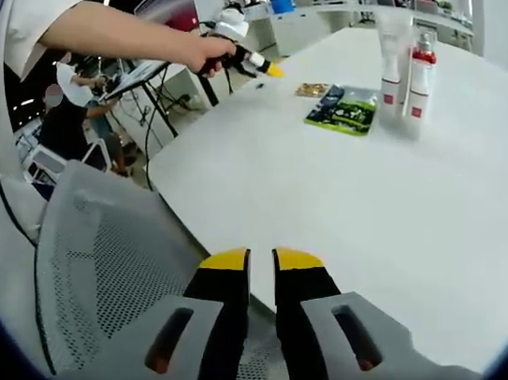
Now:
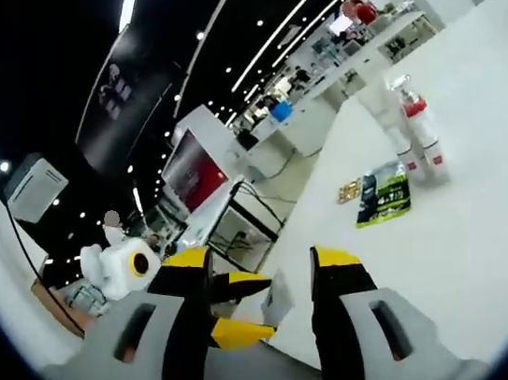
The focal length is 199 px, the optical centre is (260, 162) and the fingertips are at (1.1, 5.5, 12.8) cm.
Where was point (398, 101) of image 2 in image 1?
[412, 39]
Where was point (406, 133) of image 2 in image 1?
[402, 68]
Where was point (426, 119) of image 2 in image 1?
[429, 71]
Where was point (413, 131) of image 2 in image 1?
[410, 72]
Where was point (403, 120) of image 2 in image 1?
[406, 58]
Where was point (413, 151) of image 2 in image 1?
[399, 88]
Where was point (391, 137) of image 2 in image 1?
[386, 61]
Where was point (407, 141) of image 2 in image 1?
[398, 75]
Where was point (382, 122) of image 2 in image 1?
[384, 46]
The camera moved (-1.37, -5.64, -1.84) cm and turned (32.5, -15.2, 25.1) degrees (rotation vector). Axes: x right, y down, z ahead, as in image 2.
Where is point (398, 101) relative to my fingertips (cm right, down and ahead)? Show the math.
Match in image 1: (412, 39)
Lens distortion: too large to triangulate
Estimated depth ≈ 22.5 cm
Right of the camera ≈ 19.7 cm
Down from the camera ≈ -8.8 cm
Offset = (right, down, depth) - fingertips = (19.7, -8.8, 22.5) - (1.1, 5.5, 12.8) = (18.6, -14.3, 9.7) cm
If I closed now, would that point be between the fingertips? no
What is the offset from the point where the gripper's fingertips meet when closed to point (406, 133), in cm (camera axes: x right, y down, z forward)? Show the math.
Match in image 1: (402, 68)
Lens distortion: too large to triangulate
Estimated depth ≈ 23.3 cm
Right of the camera ≈ 21.5 cm
Down from the camera ≈ -4.4 cm
Offset = (right, down, depth) - fingertips = (21.5, -4.4, 23.3) - (1.1, 5.5, 12.8) = (20.4, -9.9, 10.5) cm
If I closed now, would that point be between the fingertips? no
